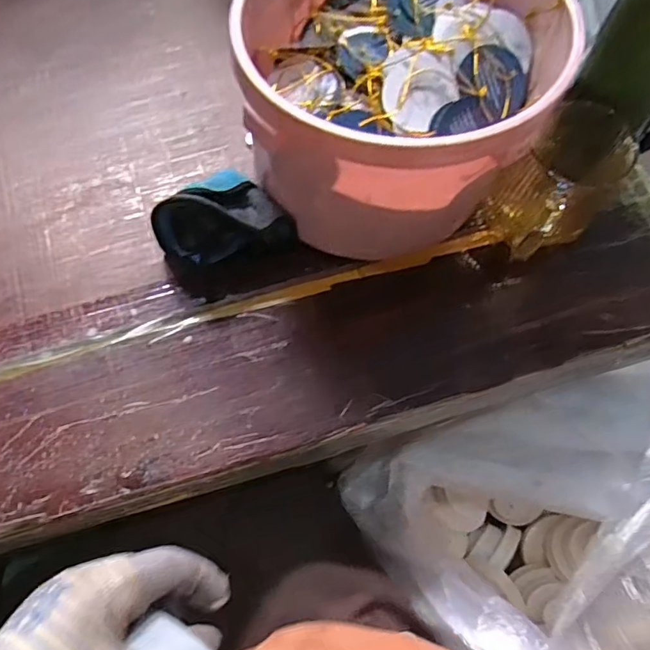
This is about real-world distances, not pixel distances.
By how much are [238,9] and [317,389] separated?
0.873 feet

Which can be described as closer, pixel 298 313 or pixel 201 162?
pixel 298 313

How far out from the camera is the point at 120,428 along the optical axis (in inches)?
14.71

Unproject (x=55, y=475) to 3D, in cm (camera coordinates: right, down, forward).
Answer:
(-19.5, 10.8, 35.1)

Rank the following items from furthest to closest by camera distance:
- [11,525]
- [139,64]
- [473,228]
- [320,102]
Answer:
[139,64] → [473,228] → [320,102] → [11,525]

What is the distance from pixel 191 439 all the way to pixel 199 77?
370 millimetres

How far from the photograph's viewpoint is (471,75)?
1.329 ft

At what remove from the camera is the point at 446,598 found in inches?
17.50

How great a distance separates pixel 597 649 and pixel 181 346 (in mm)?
388

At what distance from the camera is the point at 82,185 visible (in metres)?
0.475

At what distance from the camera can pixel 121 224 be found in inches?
18.16

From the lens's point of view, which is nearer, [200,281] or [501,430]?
[200,281]

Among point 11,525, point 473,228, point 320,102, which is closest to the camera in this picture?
point 11,525

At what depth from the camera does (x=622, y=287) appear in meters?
0.485

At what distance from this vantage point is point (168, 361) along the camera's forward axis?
404 millimetres

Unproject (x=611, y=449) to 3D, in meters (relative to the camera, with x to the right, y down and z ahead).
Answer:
(0.235, 0.107, 0.479)

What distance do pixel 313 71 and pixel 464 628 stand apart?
44.5cm

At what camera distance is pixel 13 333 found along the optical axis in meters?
0.400

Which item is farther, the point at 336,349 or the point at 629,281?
the point at 629,281

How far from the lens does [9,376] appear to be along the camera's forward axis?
385mm

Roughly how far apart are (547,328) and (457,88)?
18.3 cm

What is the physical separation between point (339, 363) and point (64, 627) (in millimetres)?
264

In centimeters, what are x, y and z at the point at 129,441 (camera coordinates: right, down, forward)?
(-14.5, 8.6, 37.0)
